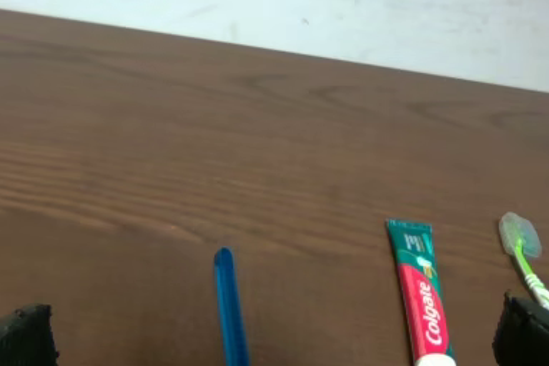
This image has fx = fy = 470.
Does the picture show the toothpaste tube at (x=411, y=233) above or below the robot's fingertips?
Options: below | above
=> above
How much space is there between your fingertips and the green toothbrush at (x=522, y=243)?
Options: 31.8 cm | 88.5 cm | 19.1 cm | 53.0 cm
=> 31.8 cm
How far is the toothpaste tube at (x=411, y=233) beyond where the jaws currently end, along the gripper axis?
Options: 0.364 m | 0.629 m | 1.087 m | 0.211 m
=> 0.211 m
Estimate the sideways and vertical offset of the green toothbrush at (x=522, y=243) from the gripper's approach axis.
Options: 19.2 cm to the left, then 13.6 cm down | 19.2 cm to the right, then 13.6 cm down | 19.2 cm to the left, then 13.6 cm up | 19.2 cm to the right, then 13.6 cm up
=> 19.2 cm to the right, then 13.6 cm down
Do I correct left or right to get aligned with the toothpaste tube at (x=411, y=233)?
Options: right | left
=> right
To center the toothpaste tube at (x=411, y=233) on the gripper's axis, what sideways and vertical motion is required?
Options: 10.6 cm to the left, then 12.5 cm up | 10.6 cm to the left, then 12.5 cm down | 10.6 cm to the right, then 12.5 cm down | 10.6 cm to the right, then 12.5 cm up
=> 10.6 cm to the right, then 12.5 cm down
